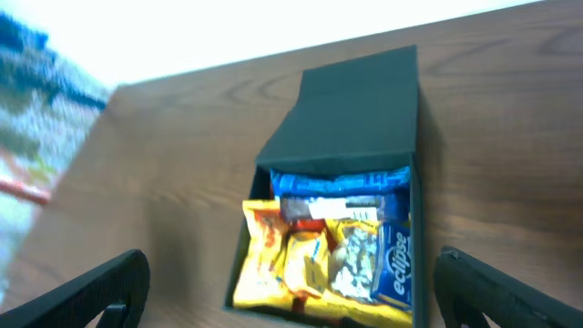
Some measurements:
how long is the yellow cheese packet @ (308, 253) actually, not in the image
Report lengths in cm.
6.3

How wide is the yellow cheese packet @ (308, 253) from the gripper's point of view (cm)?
4.3

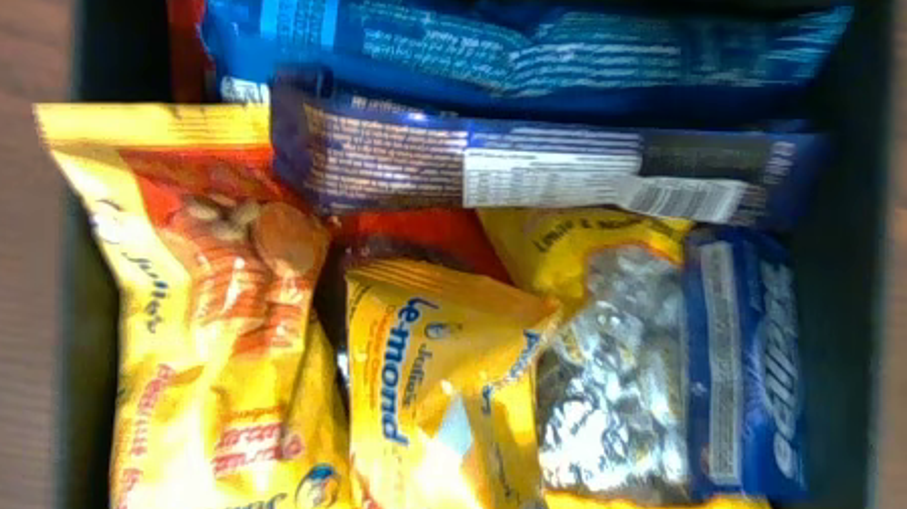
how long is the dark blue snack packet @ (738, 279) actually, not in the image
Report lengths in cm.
7.3

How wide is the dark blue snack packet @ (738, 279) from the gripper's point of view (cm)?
3.3

